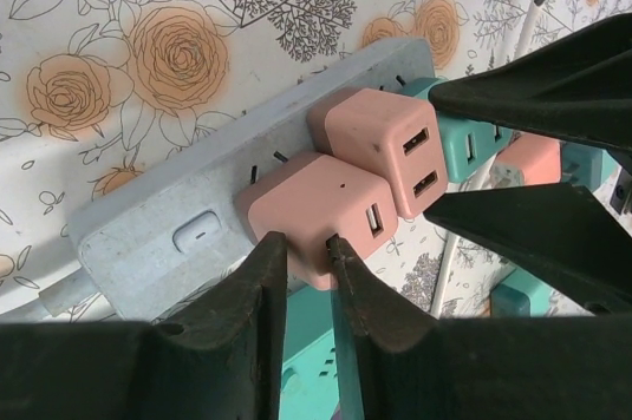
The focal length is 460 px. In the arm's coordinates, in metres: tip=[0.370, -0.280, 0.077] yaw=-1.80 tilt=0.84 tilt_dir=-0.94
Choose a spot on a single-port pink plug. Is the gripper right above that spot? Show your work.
Single-port pink plug: pixel (313, 214)
Spot straight below the gripper: (306, 243)
Gap right in the picture: about 0.005 m
Gap up in the picture: about 0.007 m
Picture right, in the arm's axes = (cos(yaw), sin(yaw)) = (cos(-1.80), sin(-1.80)) = (-0.227, -0.974)
Picture up, in the arm's axes = (-sin(yaw), cos(yaw)) = (0.974, -0.227)
Move = gap right * picture right + gap up * picture up = 0.005 * (-0.227, -0.974) + 0.007 * (0.974, -0.227) = (0.006, -0.006) m
New position = tip + move = (0.370, -0.280) + (0.006, -0.006) = (0.376, -0.286) m
Distance to move = sqrt(0.006^2 + (-0.006)^2) = 0.008 m
Lined up (within 0.02 m)? 0.008 < 0.02, so yes
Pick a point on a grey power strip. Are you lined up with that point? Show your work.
Grey power strip: pixel (154, 225)
Spot straight below the gripper: (306, 243)
Gap right in the picture: about -0.036 m
Gap up in the picture: about 0.001 m
Picture right, in the arm's axes = (cos(yaw), sin(yaw)) = (cos(-1.80), sin(-1.80)) = (-0.227, -0.974)
Picture up, in the arm's axes = (-sin(yaw), cos(yaw)) = (0.974, -0.227)
Move = gap right * picture right + gap up * picture up = -0.036 * (-0.227, -0.974) + 0.001 * (0.974, -0.227) = (0.009, 0.035) m
New position = tip + move = (0.370, -0.280) + (0.009, 0.035) = (0.379, -0.245) m
Distance to move = sqrt(0.009^2 + 0.035^2) = 0.036 m
Lined up (within 0.02 m)? 0.036 >= 0.02, so no
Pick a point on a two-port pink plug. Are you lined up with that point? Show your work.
Two-port pink plug: pixel (372, 137)
Spot straight below the gripper: (306, 243)
Gap right in the picture: about 0.028 m
Gap up in the picture: about 0.031 m
Picture right, in the arm's axes = (cos(yaw), sin(yaw)) = (cos(-1.80), sin(-1.80)) = (-0.227, -0.974)
Picture up, in the arm's axes = (-sin(yaw), cos(yaw)) = (0.974, -0.227)
Move = gap right * picture right + gap up * picture up = 0.028 * (-0.227, -0.974) + 0.031 * (0.974, -0.227) = (0.024, -0.034) m
New position = tip + move = (0.370, -0.280) + (0.024, -0.034) = (0.394, -0.314) m
Distance to move = sqrt(0.024^2 + (-0.034)^2) = 0.042 m
Lined up (within 0.02 m)? 0.042 >= 0.02, so no
